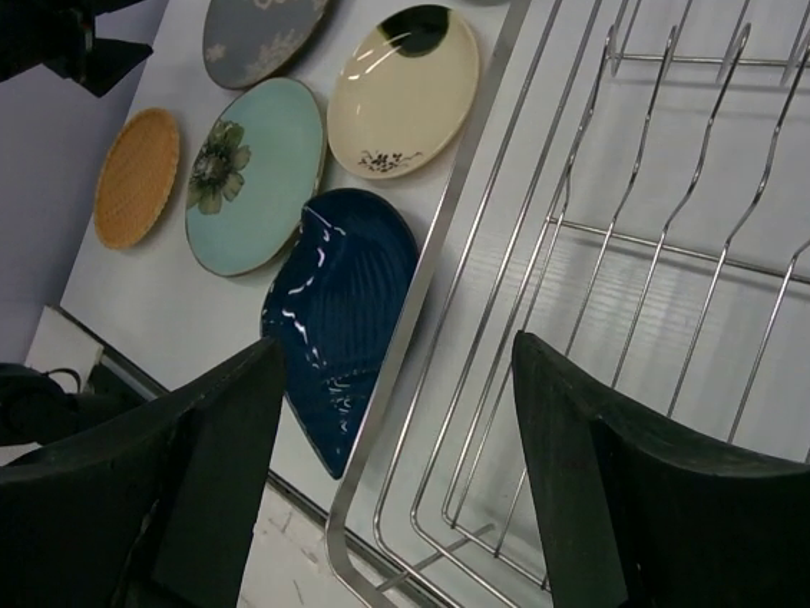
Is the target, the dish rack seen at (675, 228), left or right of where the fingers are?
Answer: right
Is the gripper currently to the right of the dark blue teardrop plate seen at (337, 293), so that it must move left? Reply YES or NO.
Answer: YES
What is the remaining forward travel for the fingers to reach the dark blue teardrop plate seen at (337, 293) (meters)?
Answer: roughly 0.185 meters
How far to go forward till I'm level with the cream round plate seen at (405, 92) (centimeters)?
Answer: roughly 33.2 centimeters
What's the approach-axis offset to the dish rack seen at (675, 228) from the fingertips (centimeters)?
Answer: roughly 14.2 centimeters
